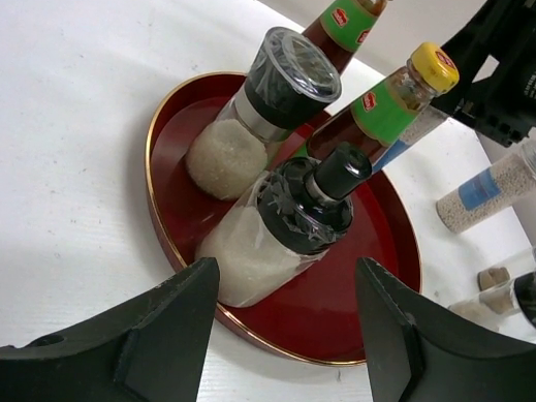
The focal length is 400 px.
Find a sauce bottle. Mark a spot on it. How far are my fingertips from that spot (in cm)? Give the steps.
Where the fingertips would meet: at (285, 266), depth: about 14.9 cm
Sauce bottle: at (371, 123), depth: about 27.0 cm
Ahead = object depth - fingertip depth = 27.0 - 14.9 = 12.1 cm
Right of the fingertips: about 5.4 cm
Down from the fingertips: about -8.2 cm
Straight-line distance = sqrt(ahead^2 + right^2 + down^2) = sqrt(12.1^2 + 5.4^2 + (-8.2)^2) = 15.6 cm
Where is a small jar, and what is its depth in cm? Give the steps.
Location: (527, 168)
Edges: (485, 170), (506, 207)
Size in pixels = sqrt((506 - 485)^2 + (207 - 170)^2) = 43 px
Physical size: about 5.5 cm
Depth = focal length * physical size / size in pixels = 400 * 5.5 / 43 = 51.2 cm
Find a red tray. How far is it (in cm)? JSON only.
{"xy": [307, 321], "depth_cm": 32.8}
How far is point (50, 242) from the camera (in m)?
0.24
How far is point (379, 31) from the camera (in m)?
0.68
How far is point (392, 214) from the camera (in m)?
0.47
